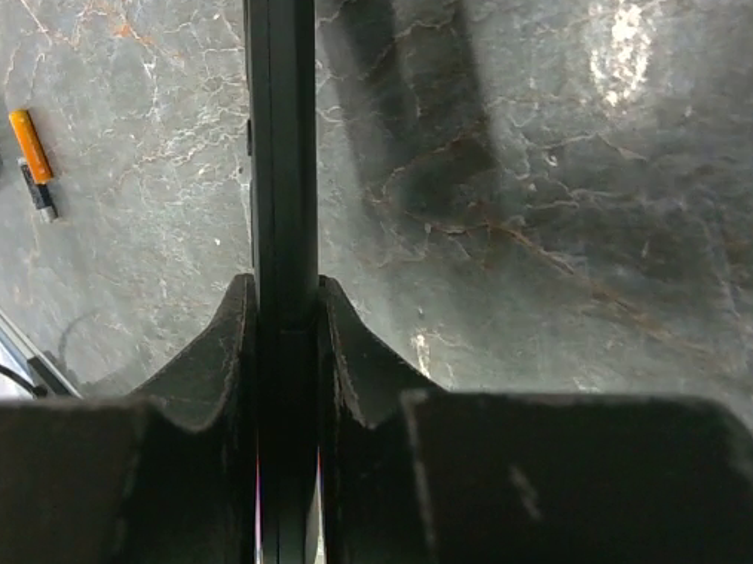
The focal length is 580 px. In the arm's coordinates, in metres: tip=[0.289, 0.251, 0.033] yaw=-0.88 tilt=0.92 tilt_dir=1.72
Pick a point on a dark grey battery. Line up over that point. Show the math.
Dark grey battery: at (40, 195)
Where the gripper would land: (352, 254)
Gap right in the image ≈ -0.250 m
Gap up in the image ≈ -0.062 m (measured parallel to the ground, though from here the point appears above the landing spot)
Image right, in the arm's axes = (cos(yaw), sin(yaw)) = (cos(-0.88), sin(-0.88)) = (0.637, -0.771)
Image up, in the arm's axes = (-sin(yaw), cos(yaw)) = (0.771, 0.637)
Move = gap right · image right + gap up · image up = -0.250 · (0.637, -0.771) + (-0.062) · (0.771, 0.637) = (-0.207, 0.153) m
Goal = tip + move = (0.289, 0.251) + (-0.207, 0.153) = (0.082, 0.404) m
Length of the move = √((-0.207)² + 0.153²) = 0.257 m
Already lined up (within 0.02 m)? 0.257 ≥ 0.02, so no
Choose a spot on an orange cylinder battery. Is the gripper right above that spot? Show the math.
Orange cylinder battery: at (30, 141)
Where the gripper would land: (352, 254)
Gap right in the image ≈ -0.245 m
Gap up in the image ≈ -0.026 m (measured parallel to the ground, though from here the point appears above the landing spot)
Image right, in the arm's axes = (cos(yaw), sin(yaw)) = (cos(-0.88), sin(-0.88)) = (0.637, -0.771)
Image up, in the arm's axes = (-sin(yaw), cos(yaw)) = (0.771, 0.637)
Move = gap right · image right + gap up · image up = -0.245 · (0.637, -0.771) + (-0.026) · (0.771, 0.637) = (-0.176, 0.172) m
Goal = tip + move = (0.289, 0.251) + (-0.176, 0.172) = (0.113, 0.423) m
Length of the move = √((-0.176)² + 0.172²) = 0.246 m
Lined up (within 0.02 m)? 0.246 ≥ 0.02, so no
